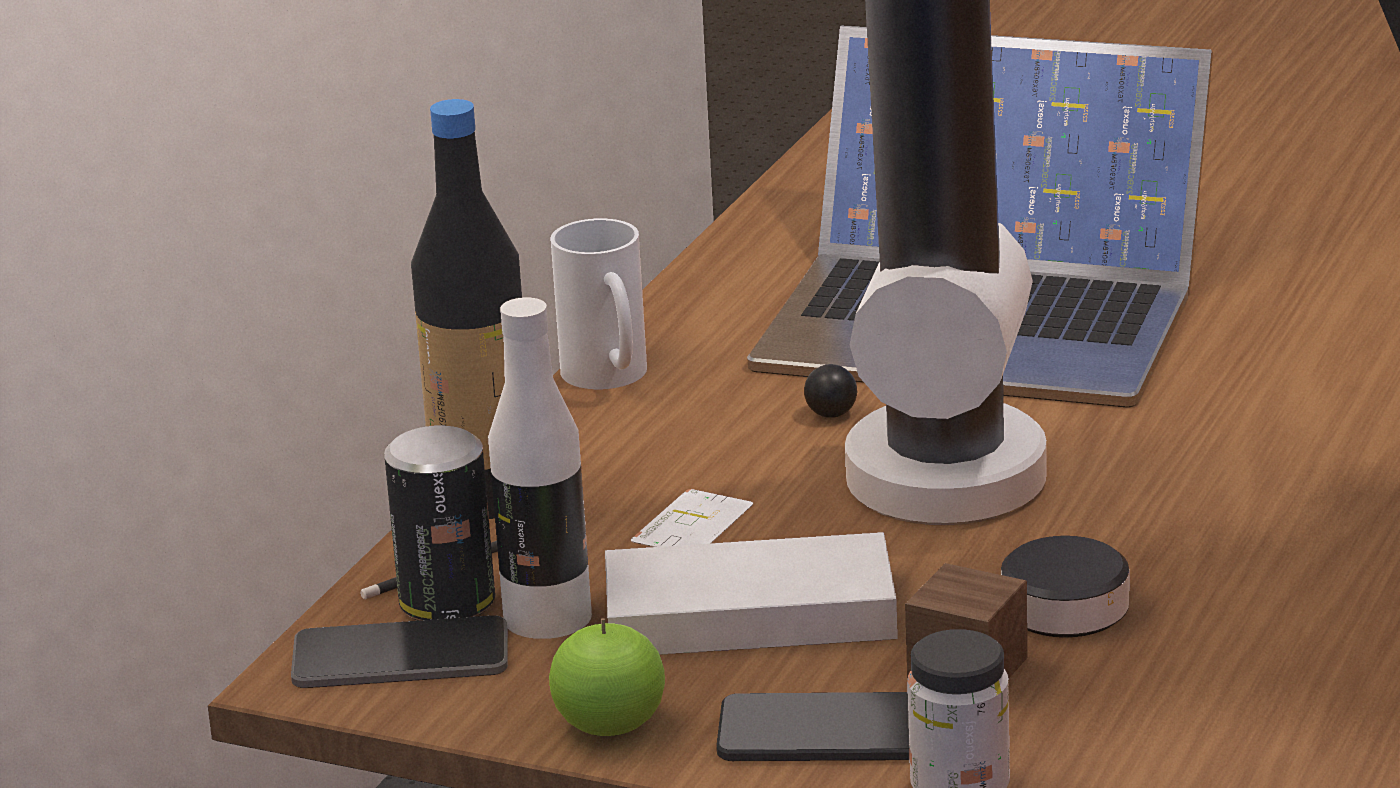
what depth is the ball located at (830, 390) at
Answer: The camera is 8.8 feet from the ball located at (830, 390).
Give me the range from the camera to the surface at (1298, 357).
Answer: Somewhere near 9.1 feet.
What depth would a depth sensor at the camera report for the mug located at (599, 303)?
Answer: That's 9.0 feet.
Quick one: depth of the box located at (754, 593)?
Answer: The camera is 7.9 feet from the box located at (754, 593).
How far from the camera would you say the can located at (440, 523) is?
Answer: About 7.9 feet.
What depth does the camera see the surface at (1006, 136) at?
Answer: It's 9.6 feet away.
